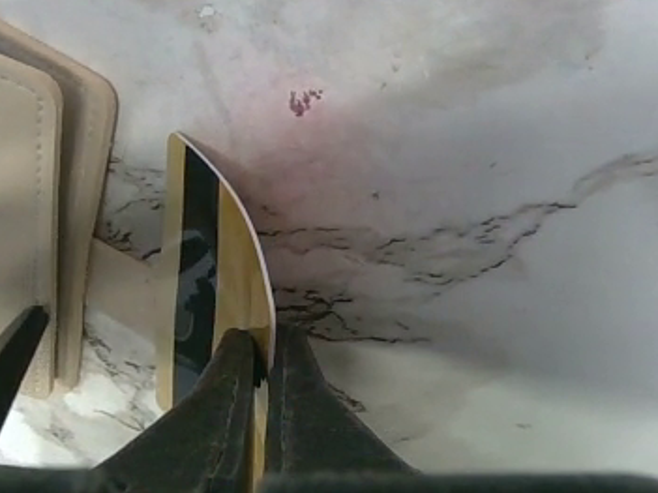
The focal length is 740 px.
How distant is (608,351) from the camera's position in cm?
13.0

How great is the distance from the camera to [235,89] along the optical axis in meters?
0.133

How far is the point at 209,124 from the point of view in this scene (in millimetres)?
139

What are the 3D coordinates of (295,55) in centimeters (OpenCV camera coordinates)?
(-0.6, -3.2, 12.4)

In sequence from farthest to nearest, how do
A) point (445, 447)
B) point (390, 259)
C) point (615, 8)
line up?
point (445, 447), point (390, 259), point (615, 8)

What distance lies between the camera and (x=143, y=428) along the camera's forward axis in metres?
0.205

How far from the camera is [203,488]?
0.237 feet

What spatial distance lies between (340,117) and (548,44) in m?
0.037

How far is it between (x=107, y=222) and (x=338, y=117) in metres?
0.066

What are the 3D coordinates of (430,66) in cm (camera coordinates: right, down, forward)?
(1.6, -2.8, 11.6)

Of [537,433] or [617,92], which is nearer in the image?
[617,92]

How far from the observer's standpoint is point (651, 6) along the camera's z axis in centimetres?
10.0

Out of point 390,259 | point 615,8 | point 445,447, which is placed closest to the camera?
point 615,8

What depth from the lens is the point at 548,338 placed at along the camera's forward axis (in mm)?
134

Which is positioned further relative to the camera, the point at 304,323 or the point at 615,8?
the point at 304,323

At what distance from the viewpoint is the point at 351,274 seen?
0.145 m

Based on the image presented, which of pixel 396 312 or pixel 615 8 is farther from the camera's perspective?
pixel 396 312

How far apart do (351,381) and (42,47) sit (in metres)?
0.094

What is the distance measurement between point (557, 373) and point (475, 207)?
0.037m

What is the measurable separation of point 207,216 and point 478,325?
0.191 ft

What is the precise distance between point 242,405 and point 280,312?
0.057 m

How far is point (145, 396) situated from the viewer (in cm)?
19.6

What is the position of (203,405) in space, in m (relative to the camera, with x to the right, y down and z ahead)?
(-0.017, 0.022, 0.100)
